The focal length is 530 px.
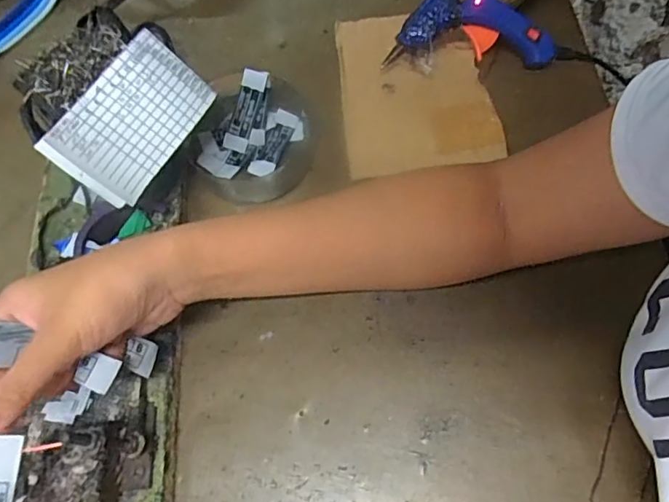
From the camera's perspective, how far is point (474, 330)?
371mm

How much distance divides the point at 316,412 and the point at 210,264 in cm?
13.0

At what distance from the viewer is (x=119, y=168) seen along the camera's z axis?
34.0 cm

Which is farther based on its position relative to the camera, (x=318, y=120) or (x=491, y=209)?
(x=318, y=120)

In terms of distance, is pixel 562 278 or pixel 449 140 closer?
pixel 562 278

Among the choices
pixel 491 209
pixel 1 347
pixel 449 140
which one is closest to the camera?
pixel 1 347

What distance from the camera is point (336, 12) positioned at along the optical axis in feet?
1.613

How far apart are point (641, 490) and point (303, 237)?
0.263m

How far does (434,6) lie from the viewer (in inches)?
16.60

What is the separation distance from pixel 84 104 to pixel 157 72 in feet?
0.165

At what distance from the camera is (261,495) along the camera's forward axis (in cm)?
34.4

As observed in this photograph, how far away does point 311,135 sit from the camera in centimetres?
44.7

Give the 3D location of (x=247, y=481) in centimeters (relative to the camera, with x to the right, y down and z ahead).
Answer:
(-5.5, 14.7, 34.8)

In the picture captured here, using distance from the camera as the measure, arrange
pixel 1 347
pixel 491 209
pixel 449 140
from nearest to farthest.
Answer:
pixel 1 347 < pixel 491 209 < pixel 449 140

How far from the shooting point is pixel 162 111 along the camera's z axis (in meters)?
0.356

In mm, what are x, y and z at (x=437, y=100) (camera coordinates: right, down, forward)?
(89, -129, 446)

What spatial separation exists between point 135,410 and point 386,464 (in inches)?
6.47

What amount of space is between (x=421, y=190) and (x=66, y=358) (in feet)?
0.695

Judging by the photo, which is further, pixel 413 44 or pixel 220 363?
pixel 413 44

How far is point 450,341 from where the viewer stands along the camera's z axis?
1.216 feet

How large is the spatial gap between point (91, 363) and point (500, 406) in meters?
0.251

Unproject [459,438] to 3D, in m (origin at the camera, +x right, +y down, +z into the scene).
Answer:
(0.083, 0.123, 0.346)

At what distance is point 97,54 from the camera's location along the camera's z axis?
0.349 meters
